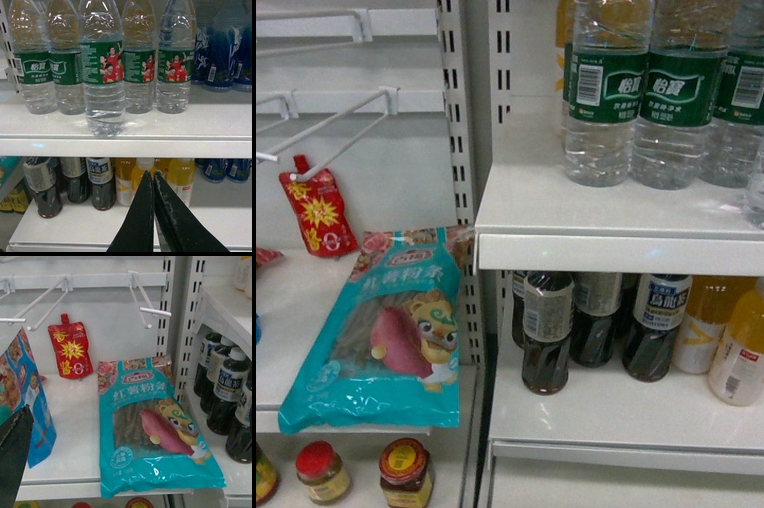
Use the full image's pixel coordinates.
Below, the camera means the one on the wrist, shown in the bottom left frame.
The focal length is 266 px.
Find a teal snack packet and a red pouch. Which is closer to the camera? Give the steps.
Teal snack packet: pixel (153, 425), depth ≈ 49.6 cm
Red pouch: pixel (71, 348), depth ≈ 69.0 cm
Depths: 49.6 < 69.0
Answer: teal snack packet
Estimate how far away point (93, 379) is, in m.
0.719
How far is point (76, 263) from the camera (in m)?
0.594
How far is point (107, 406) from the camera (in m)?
0.589
